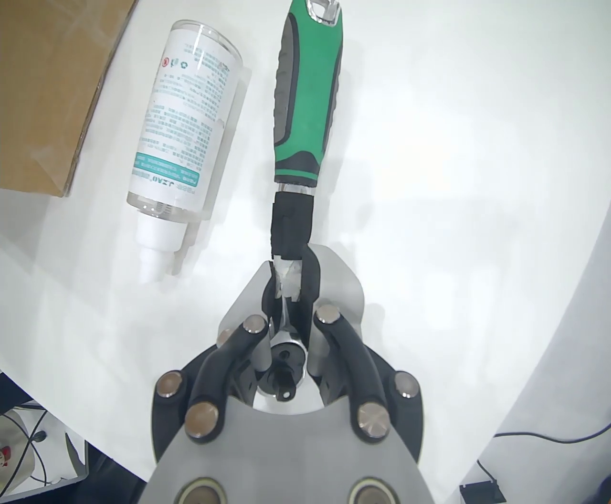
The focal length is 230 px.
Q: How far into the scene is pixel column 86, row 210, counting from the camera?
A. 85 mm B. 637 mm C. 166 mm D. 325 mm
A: C
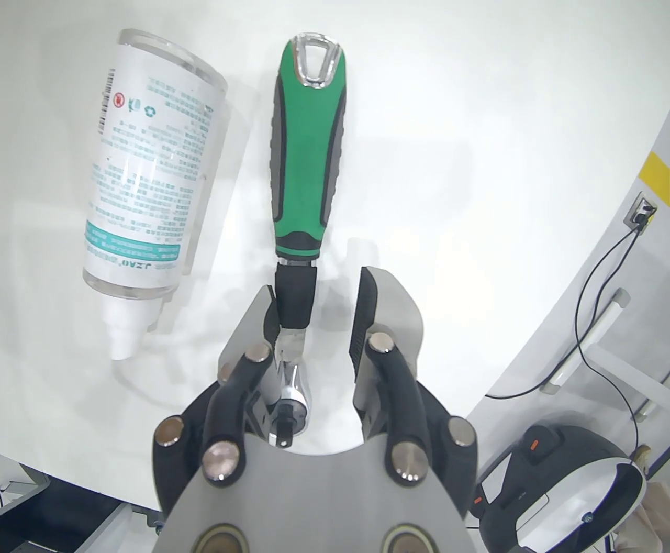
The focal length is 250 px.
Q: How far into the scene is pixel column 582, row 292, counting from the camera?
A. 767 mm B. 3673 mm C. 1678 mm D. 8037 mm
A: A
